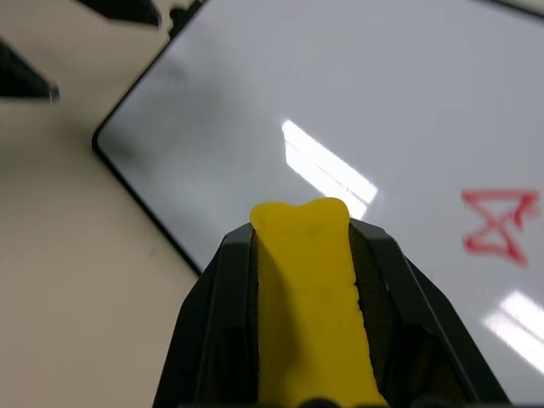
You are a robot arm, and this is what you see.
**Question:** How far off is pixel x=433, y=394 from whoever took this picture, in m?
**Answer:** 0.061 m

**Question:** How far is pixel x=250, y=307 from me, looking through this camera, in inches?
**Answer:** 2.6 in

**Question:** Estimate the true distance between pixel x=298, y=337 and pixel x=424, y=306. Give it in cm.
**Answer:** 3.0 cm

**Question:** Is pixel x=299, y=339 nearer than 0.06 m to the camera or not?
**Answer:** no

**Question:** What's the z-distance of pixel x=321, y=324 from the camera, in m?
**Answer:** 0.081 m

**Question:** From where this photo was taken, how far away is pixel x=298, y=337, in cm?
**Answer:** 8.0 cm

